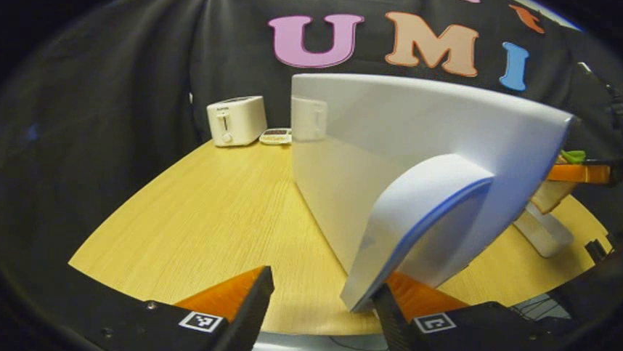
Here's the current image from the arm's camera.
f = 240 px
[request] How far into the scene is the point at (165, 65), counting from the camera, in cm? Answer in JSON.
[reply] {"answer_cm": 58.8}
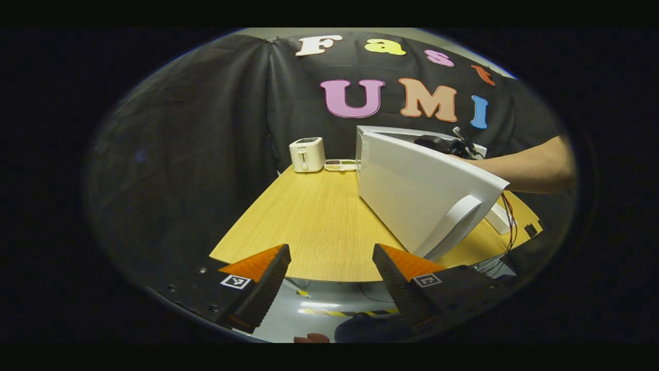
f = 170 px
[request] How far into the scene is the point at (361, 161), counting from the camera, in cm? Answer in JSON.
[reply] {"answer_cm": 44.6}
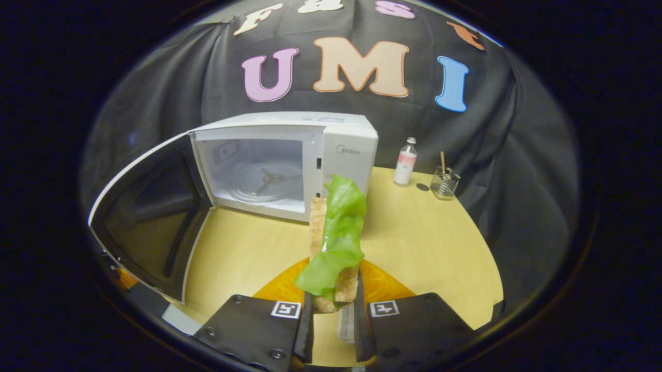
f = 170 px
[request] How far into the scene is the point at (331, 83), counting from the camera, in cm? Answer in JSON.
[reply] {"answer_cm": 51.0}
